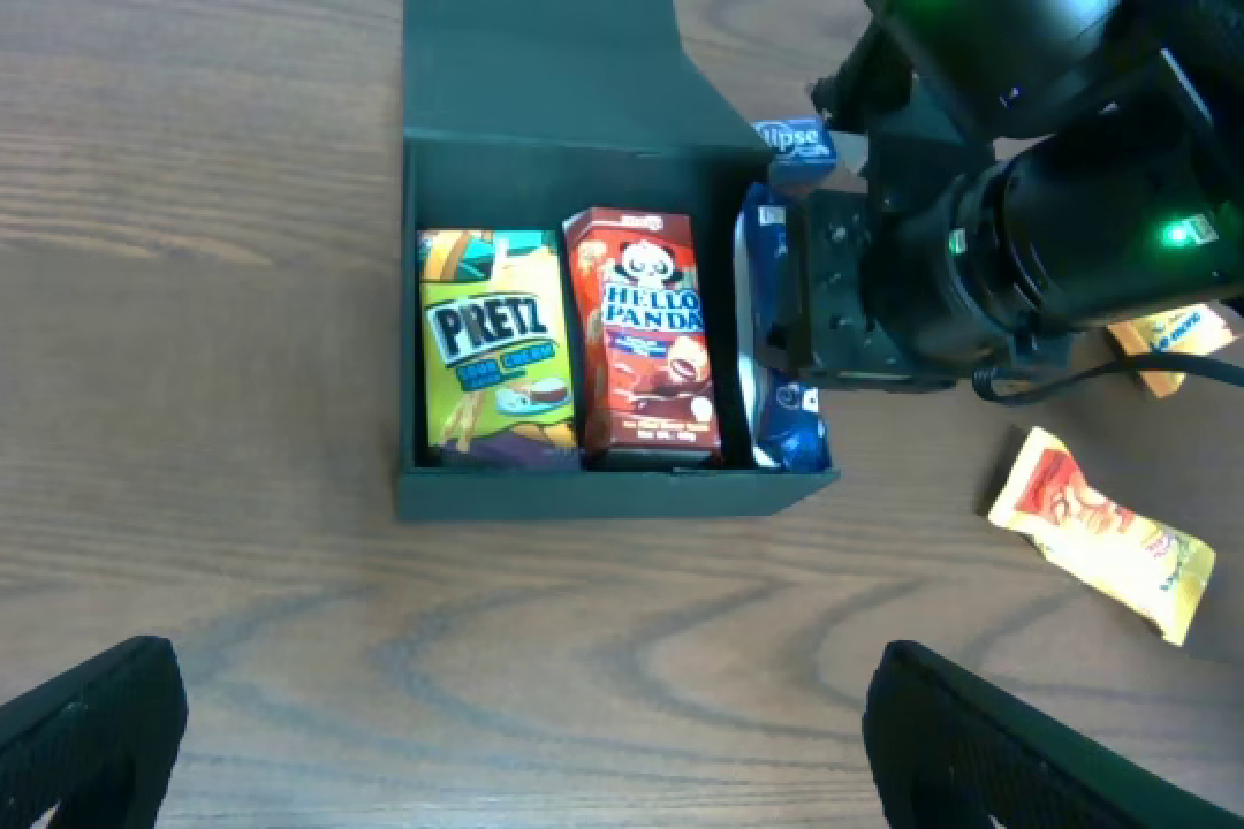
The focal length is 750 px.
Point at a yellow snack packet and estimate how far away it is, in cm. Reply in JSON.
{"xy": [1192, 330], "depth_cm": 47.1}
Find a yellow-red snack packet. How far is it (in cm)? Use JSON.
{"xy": [1146, 563], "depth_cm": 41.3}
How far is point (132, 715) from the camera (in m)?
0.085
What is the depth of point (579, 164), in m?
0.400
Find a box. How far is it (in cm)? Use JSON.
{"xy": [572, 118], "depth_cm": 41.1}
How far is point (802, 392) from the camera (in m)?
0.352
